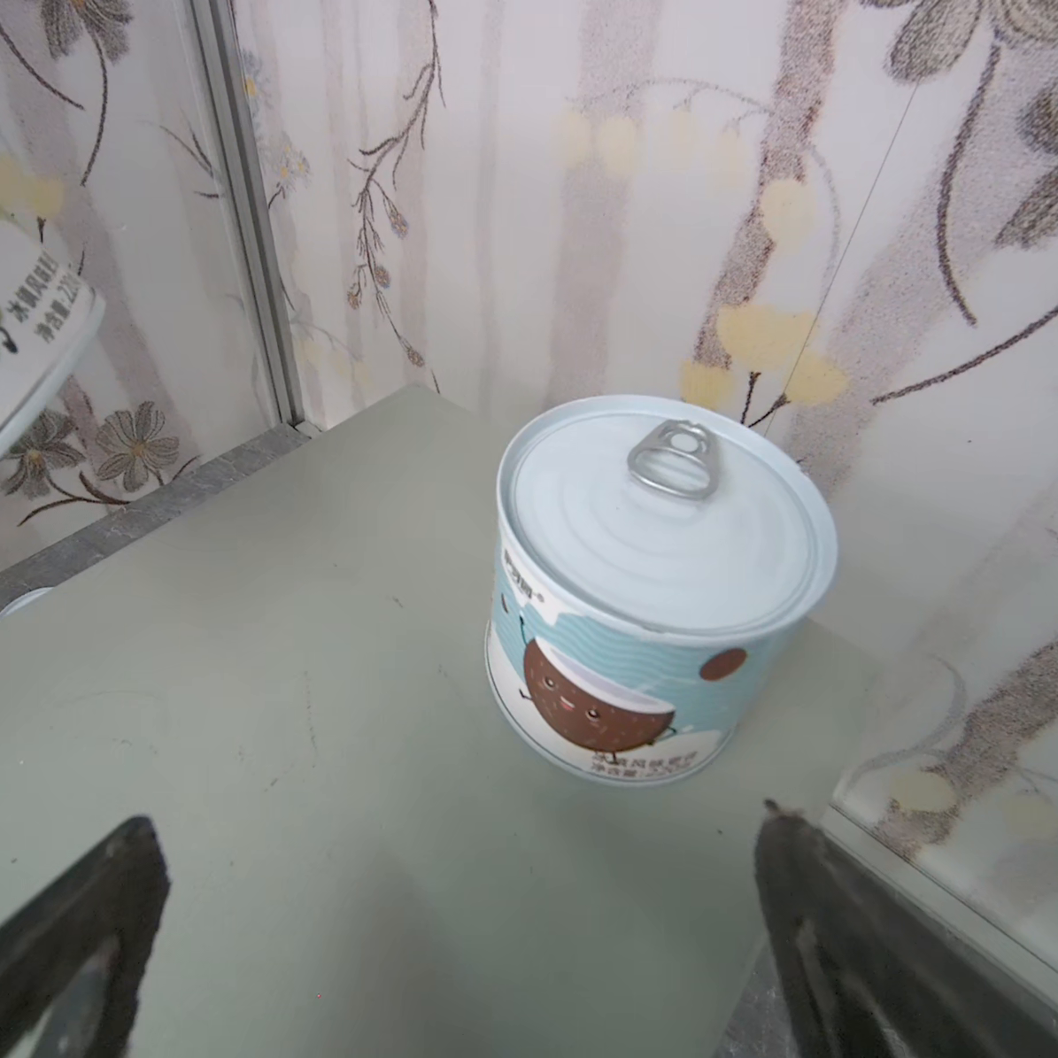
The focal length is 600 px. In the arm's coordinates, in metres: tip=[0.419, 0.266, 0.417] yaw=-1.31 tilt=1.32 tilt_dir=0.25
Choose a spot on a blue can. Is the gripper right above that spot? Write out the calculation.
Blue can: at (668, 533)
Where the gripper would land: (447, 962)
Error right in the picture ≈ 0.049 m
Error up in the picture ≈ 0.061 m
Picture right, in the arm's axes = (cos(yaw), sin(yaw)) = (cos(-1.31), sin(-1.31)) = (0.258, -0.966)
Picture up, in the arm's axes = (-sin(yaw), cos(yaw)) = (0.966, 0.258)
Move = error right × picture right + error up × picture up = 0.049 × (0.258, -0.966) + 0.061 × (0.966, 0.258) = (0.072, -0.032) m
Target = tip + move = (0.419, 0.266) + (0.072, -0.032) = (0.491, 0.234) m
Length of the move = √(0.072² + (-0.032)²) = 0.079 m
Lined up (within 0.02 m)? 0.079 ≥ 0.02, so no
